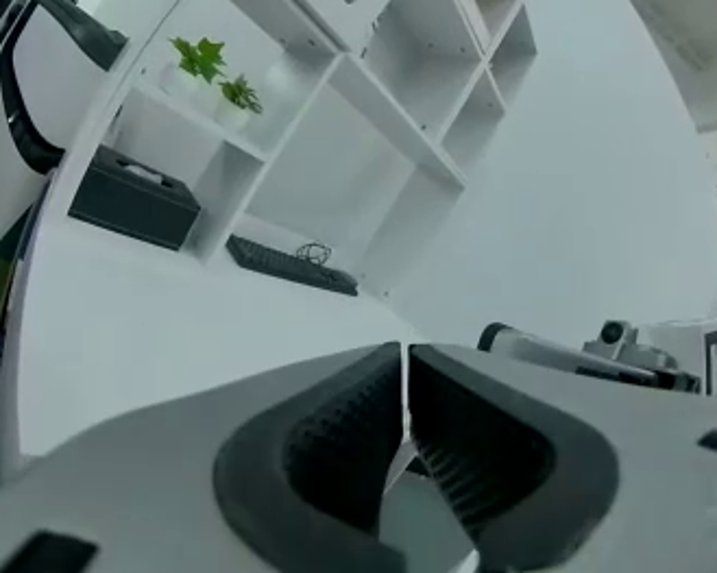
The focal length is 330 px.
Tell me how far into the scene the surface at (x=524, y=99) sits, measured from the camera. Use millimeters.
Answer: 944 mm
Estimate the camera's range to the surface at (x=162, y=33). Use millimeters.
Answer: 328 mm
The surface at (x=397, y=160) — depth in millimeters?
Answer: 1118 mm
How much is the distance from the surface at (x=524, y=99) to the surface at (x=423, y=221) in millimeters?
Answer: 584 mm
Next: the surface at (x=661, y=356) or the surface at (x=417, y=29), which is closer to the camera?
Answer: the surface at (x=661, y=356)
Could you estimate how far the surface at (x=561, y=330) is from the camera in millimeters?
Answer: 1171 mm
